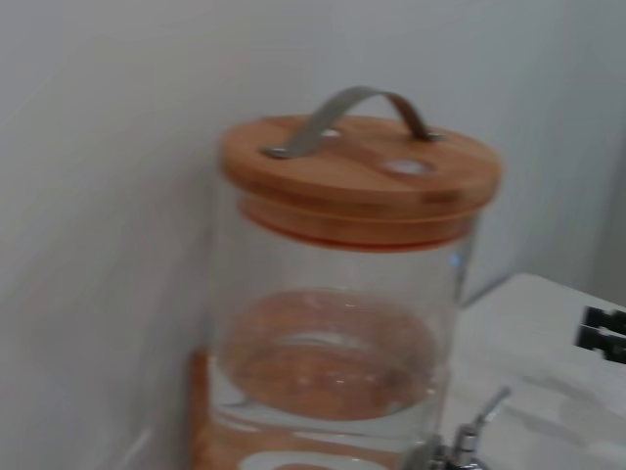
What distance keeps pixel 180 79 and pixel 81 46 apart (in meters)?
0.064

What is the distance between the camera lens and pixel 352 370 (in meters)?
0.342

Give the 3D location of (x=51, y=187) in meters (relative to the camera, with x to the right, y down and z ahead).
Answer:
(-0.139, -0.028, 0.327)

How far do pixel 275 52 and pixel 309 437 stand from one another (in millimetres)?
252

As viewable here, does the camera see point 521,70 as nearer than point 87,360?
No

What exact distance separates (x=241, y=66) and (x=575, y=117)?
0.595 meters

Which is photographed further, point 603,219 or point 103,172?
point 603,219

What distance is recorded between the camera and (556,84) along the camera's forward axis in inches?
29.14

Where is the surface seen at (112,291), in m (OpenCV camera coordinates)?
(-0.123, 0.033, 0.379)

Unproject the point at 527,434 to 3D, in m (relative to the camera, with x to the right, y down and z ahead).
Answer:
(0.214, 0.189, 0.584)

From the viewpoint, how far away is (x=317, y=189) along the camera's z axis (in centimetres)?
27.2

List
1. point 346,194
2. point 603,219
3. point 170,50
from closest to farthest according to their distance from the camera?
point 346,194 < point 170,50 < point 603,219

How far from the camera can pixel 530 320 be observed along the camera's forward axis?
781mm

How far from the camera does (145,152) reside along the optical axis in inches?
14.16

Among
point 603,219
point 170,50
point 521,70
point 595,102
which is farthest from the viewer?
point 603,219

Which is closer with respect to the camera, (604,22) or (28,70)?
(28,70)

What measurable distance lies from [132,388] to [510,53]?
1.627 ft

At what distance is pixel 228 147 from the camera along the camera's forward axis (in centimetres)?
31.6

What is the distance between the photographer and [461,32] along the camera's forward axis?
55.8 centimetres

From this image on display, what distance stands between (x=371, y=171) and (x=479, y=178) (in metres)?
0.053

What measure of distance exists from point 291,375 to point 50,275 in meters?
0.150

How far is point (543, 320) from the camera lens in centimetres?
78.3

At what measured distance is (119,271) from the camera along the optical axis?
0.378 m
